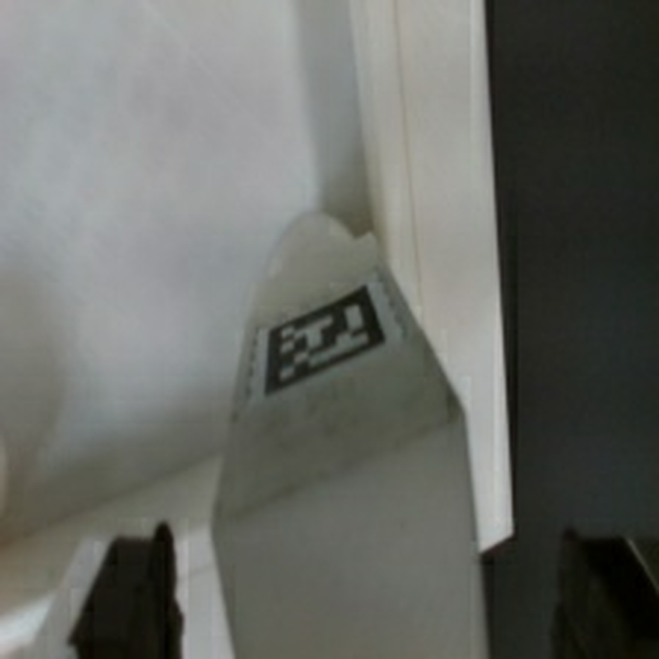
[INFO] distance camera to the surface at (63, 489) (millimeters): 147
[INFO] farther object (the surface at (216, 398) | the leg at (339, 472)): surface at (216, 398)
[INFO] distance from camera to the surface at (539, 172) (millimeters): 147
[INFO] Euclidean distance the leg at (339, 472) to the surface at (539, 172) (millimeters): 116
